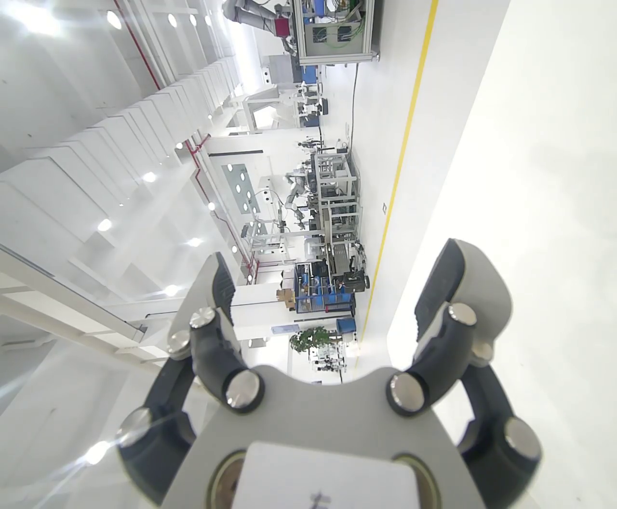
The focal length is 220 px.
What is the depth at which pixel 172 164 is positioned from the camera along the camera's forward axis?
198.76 inches

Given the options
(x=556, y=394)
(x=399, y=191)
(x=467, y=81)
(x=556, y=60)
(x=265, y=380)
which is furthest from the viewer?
(x=399, y=191)

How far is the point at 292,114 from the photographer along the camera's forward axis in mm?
6415

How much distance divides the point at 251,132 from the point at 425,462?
295.95 inches

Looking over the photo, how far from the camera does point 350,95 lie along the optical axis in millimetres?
3982

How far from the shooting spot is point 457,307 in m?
0.076

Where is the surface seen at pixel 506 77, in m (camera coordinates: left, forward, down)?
(-0.200, 0.239, -0.179)

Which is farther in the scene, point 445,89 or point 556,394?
point 445,89

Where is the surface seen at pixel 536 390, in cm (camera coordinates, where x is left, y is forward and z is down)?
(-23.0, 23.5, 16.7)

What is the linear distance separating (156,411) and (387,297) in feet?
10.636

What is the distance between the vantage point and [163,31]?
14.999 ft

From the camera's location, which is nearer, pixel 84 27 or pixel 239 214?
pixel 84 27

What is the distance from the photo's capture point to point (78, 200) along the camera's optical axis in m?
3.015

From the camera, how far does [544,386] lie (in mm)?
226

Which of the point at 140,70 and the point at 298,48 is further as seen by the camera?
the point at 140,70

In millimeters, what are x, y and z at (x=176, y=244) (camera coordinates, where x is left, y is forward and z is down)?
(3898, 5527, 164)

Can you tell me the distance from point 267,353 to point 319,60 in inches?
286.73

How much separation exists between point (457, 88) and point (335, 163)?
3.151 m

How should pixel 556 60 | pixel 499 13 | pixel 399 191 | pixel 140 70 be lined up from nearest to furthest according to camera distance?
pixel 556 60 → pixel 499 13 → pixel 399 191 → pixel 140 70

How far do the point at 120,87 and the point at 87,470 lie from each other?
6.561 meters

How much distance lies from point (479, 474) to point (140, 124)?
515.5 centimetres

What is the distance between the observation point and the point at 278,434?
0.171 ft

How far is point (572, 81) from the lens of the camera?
0.178m
